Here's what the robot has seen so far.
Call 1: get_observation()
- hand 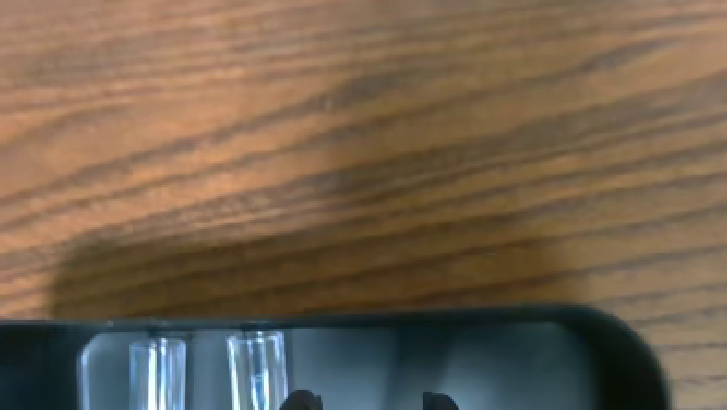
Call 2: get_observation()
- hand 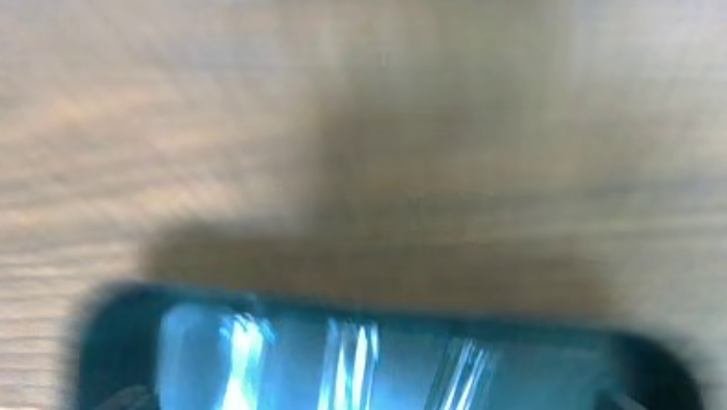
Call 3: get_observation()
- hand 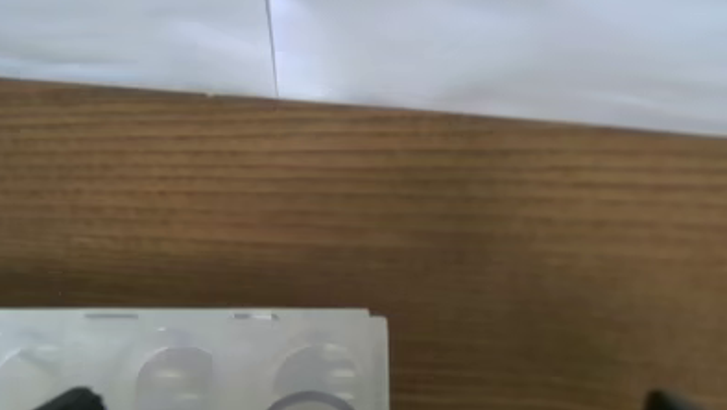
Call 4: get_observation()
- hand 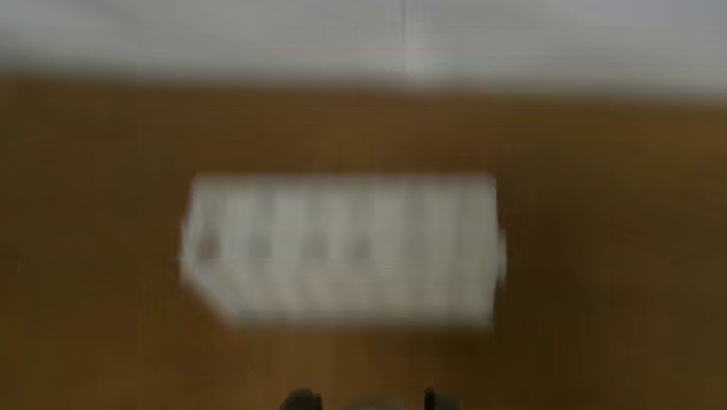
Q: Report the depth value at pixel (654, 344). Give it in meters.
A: 0.363 m
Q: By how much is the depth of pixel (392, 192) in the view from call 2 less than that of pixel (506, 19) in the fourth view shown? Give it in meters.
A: 0.239 m
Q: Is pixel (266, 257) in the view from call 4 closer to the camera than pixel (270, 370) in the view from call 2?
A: no
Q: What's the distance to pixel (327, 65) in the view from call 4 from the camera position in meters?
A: 0.503 m
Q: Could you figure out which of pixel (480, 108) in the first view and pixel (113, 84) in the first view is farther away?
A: pixel (113, 84) in the first view
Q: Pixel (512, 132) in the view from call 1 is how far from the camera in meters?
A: 0.176 m
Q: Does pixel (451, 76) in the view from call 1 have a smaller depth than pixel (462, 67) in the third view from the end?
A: yes
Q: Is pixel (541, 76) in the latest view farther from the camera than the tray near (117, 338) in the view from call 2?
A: yes
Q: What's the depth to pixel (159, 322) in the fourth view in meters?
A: 0.408 m
